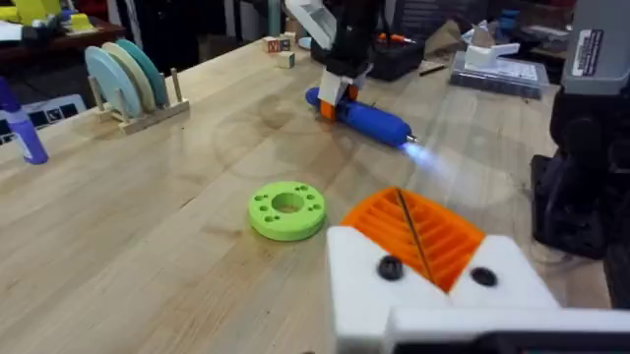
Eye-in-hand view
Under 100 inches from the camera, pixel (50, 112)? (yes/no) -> yes
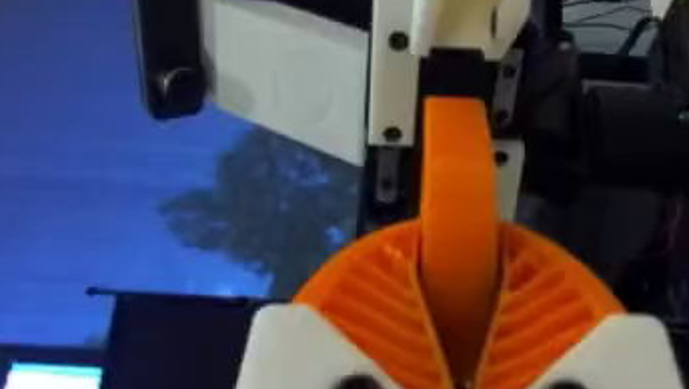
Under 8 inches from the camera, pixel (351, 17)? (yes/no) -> no
